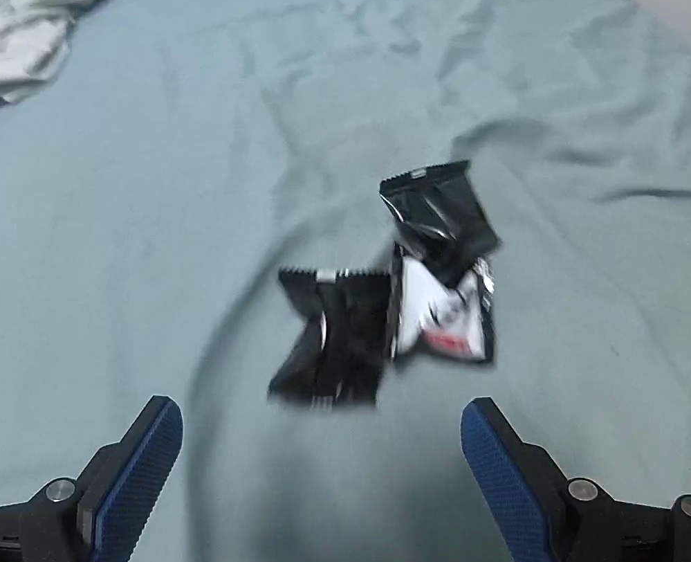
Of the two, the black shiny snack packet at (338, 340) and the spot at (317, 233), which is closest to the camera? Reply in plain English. The black shiny snack packet at (338, 340) is in front.
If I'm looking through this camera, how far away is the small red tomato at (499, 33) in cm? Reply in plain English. No small red tomato in view, so I can't say.
